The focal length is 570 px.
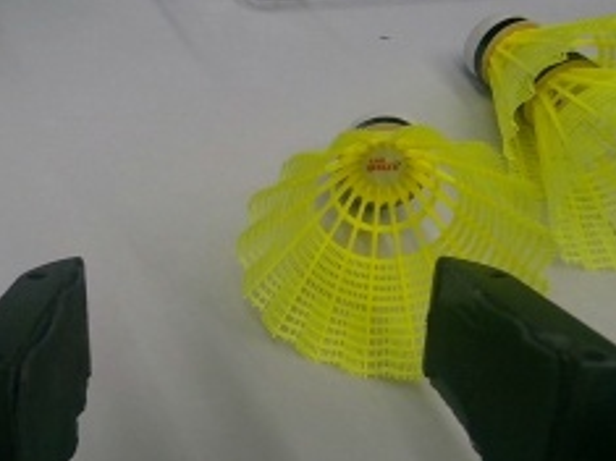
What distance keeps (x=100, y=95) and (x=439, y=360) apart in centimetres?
14.2

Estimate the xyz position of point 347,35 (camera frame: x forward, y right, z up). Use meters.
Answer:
(0.253, 0.015, 0.083)

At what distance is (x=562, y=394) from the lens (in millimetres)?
73

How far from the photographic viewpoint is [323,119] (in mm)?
211

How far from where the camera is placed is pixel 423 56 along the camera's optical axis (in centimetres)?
25.8

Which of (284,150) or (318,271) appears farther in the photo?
(284,150)

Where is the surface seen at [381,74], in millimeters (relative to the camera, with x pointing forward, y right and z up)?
(240, 28, 62)

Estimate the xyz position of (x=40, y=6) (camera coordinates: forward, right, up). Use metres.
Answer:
(0.209, -0.103, 0.087)

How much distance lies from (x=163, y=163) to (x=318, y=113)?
64 millimetres

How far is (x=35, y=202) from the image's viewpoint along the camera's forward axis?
15.1 cm

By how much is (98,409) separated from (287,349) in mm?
49

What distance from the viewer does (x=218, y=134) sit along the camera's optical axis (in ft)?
0.624

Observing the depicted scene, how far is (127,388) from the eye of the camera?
0.125 meters

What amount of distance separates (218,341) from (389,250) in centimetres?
5.7

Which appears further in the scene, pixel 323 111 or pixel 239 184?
pixel 323 111

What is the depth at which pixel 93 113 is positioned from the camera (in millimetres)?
179

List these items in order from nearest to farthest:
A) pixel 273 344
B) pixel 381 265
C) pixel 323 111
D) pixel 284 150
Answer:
1. pixel 273 344
2. pixel 381 265
3. pixel 284 150
4. pixel 323 111

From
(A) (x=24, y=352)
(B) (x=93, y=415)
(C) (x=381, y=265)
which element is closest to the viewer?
(A) (x=24, y=352)

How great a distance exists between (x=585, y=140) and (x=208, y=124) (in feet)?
0.389

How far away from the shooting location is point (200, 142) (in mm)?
185

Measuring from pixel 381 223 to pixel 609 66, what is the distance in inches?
3.88

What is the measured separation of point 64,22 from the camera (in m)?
0.207

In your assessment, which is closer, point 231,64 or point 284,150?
point 284,150
